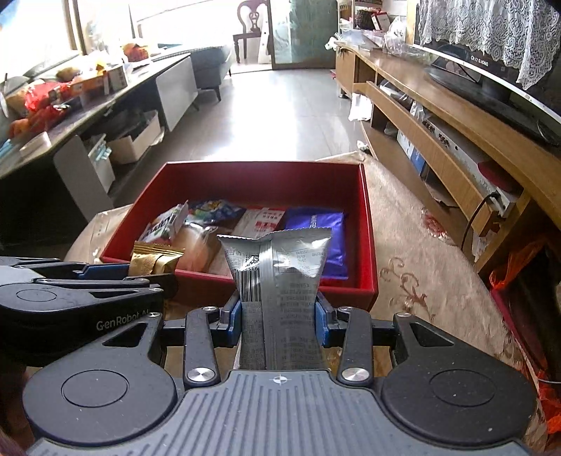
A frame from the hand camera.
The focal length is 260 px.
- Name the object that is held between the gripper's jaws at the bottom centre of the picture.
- It is a shiny silver packet.
- From where this photo was taken, how far away is the silver snack packet at pixel (281, 281)?
- 0.12 m
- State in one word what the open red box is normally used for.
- Storage
- Distance from point (112, 126) to the silver snack packet at pixel (281, 281)?
- 0.96 m
- Find the distance between the gold packet at pixel (154, 261) and the camera.
- 0.18 m
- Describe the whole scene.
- A black gripper is working above a table covered with a floral-patterned cloth, where an open red box holds several packets. Wooden shelving with a large dark screen stands on the right, and a cluttered counter runs along the left. A grey floor and a chair can be seen in the background.
